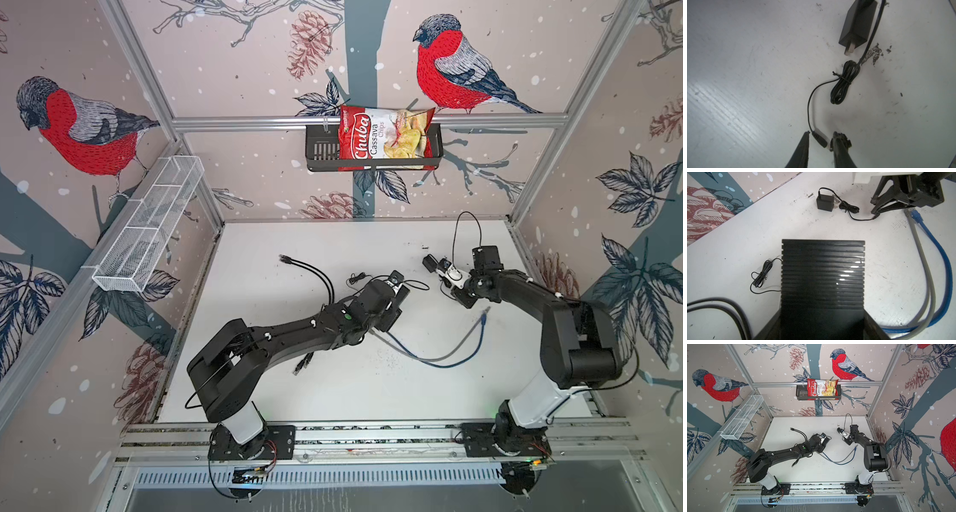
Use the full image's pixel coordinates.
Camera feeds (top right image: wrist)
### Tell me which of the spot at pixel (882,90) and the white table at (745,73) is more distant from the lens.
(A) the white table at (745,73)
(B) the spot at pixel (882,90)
B

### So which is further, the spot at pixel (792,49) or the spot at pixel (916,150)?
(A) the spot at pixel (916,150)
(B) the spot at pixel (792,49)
A

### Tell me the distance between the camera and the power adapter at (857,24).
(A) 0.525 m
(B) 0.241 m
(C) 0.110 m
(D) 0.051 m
C

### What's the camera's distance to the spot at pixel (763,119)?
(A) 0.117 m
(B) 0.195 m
A

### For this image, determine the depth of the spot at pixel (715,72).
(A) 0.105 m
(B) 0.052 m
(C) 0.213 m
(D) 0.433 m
A

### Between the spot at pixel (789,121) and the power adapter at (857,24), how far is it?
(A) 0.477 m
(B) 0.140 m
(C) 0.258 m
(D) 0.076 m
B

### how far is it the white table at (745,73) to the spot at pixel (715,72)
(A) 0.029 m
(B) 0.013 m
A

